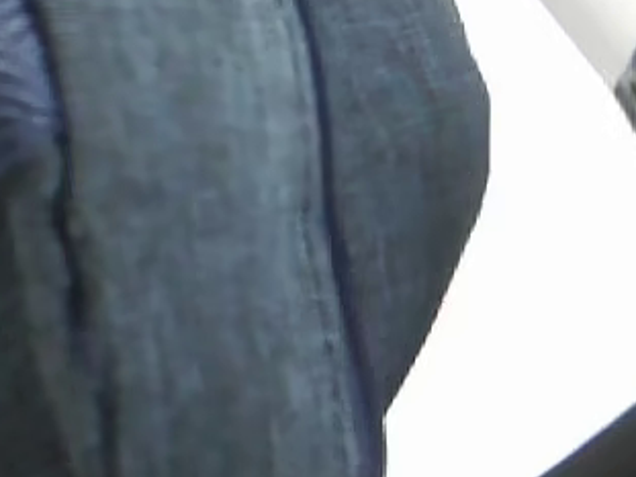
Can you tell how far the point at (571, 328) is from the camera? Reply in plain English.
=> Roughly 49.4 cm from the viewpoint.
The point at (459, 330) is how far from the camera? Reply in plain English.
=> Approximately 44.2 cm.
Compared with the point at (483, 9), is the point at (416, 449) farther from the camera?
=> no
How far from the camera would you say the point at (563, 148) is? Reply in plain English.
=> Estimated at 56.4 cm.
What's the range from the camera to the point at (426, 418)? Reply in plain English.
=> Approximately 40.9 cm.
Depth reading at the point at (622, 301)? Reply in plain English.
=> The point at (622, 301) sits about 53.5 cm away.
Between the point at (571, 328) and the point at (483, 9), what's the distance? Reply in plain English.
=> roughly 19.1 cm
